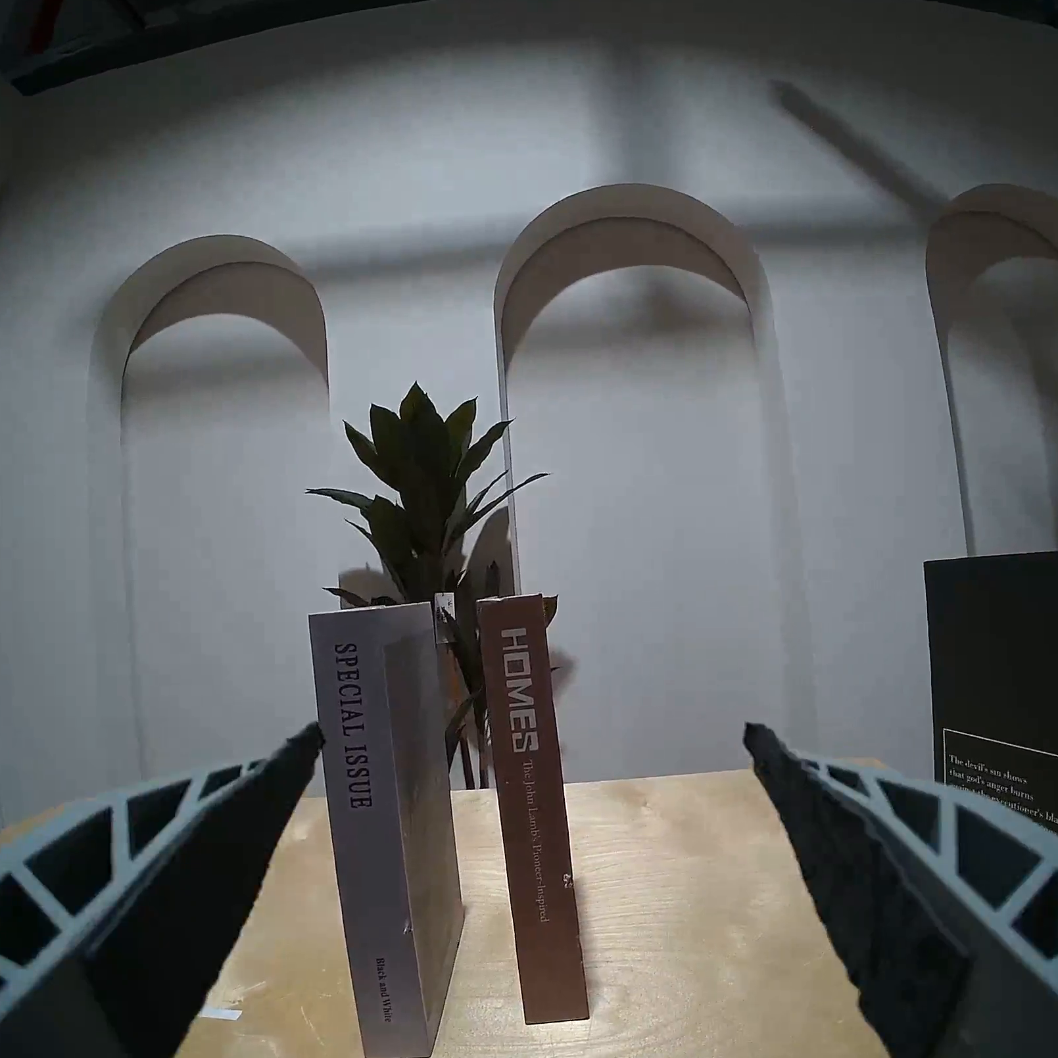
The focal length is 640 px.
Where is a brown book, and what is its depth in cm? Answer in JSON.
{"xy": [509, 623], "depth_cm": 38.2}
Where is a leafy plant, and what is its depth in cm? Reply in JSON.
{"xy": [421, 450], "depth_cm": 146.9}
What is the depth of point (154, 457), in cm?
199.0
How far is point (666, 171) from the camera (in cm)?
178.6
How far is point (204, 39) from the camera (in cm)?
189.3
